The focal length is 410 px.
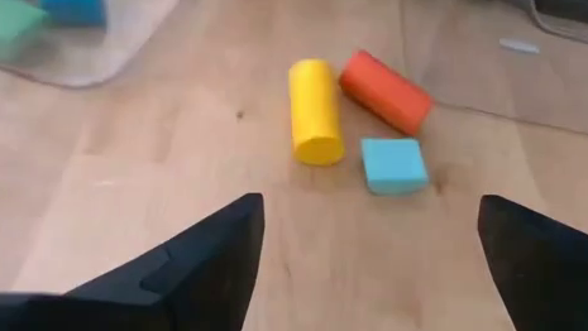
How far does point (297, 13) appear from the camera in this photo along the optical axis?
322mm

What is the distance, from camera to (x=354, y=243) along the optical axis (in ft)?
0.73

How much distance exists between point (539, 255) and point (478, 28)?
0.33m

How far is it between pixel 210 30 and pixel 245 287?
243mm

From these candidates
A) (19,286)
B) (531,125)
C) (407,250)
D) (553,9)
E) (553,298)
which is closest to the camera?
(553,298)

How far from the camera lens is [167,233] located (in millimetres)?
212

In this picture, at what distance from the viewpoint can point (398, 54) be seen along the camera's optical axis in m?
0.31

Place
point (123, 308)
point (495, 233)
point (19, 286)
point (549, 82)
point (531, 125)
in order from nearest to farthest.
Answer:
point (123, 308) → point (495, 233) → point (19, 286) → point (531, 125) → point (549, 82)

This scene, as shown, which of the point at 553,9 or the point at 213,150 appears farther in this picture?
the point at 553,9

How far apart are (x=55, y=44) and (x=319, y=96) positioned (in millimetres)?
169

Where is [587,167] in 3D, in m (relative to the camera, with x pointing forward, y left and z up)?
(0.279, -0.215, -0.002)

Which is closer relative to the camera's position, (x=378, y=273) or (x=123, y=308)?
(x=123, y=308)

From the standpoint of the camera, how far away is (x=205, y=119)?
25.3cm

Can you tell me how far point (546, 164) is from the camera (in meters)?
0.27

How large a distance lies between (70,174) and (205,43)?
0.12m

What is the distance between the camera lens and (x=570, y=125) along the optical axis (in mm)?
300

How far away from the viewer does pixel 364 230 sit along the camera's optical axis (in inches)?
8.94

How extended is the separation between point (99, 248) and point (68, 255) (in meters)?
0.01

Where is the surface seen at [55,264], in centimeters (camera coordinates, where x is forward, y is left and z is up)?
(19.7, 10.7, -4.4)

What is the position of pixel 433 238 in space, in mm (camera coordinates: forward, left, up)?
(230, -80, -42)

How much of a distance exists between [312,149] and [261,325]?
0.09 meters

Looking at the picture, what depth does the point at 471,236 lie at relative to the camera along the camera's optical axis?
23.4 cm

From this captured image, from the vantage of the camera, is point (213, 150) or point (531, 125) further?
point (531, 125)
